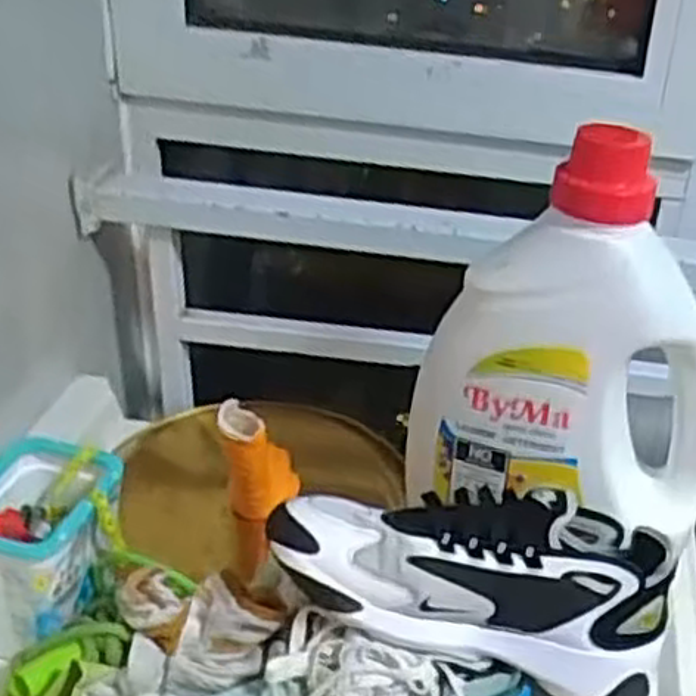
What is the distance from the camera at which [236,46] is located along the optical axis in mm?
1010

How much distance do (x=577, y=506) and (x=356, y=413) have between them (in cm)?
37.8

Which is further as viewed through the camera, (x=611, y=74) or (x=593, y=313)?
(x=611, y=74)

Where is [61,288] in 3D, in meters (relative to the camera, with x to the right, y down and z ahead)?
(-0.293, -0.057, 1.082)

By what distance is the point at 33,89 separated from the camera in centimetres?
101.7

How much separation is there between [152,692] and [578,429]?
351 mm

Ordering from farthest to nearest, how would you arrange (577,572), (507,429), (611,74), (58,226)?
(58,226) → (611,74) → (507,429) → (577,572)

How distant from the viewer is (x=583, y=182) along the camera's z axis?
66.5 cm

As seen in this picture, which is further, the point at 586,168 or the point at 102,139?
the point at 102,139

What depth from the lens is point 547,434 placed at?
2.338 ft

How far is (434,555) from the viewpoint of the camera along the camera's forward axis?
2.162ft

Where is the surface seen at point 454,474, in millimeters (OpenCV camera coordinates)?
(81, 96, 747)

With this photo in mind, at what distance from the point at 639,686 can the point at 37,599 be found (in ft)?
1.41

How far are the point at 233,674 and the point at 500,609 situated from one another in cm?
19.3

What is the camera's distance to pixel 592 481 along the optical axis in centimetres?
71.9

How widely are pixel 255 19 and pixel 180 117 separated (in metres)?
0.12

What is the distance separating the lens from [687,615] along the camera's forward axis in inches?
30.48

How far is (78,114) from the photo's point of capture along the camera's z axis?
105.0 centimetres

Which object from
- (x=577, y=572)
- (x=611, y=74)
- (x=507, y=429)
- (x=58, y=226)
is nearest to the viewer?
(x=577, y=572)

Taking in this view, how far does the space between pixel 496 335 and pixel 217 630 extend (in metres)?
0.28

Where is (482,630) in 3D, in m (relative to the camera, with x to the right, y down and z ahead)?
(0.092, 0.193, 0.664)

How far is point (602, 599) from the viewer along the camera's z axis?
656 mm

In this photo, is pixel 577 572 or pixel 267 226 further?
pixel 267 226
